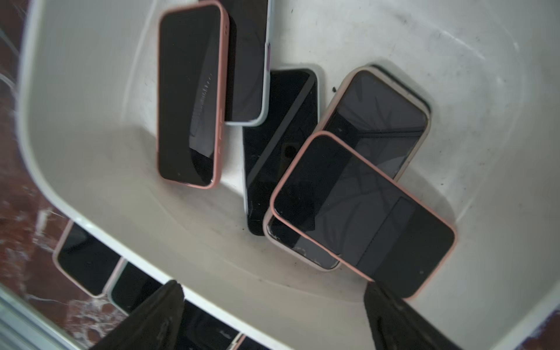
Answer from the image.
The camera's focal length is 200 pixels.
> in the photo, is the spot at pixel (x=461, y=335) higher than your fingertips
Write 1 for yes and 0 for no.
0
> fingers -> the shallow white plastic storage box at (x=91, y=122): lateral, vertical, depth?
16.3 centimetres left; 5.0 centimetres up; 11.2 centimetres forward
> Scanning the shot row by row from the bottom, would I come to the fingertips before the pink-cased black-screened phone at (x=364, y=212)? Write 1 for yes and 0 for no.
1
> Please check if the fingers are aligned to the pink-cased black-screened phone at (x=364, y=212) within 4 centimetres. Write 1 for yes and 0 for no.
0
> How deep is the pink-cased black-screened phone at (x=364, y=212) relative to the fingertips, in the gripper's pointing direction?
around 6.6 centimetres
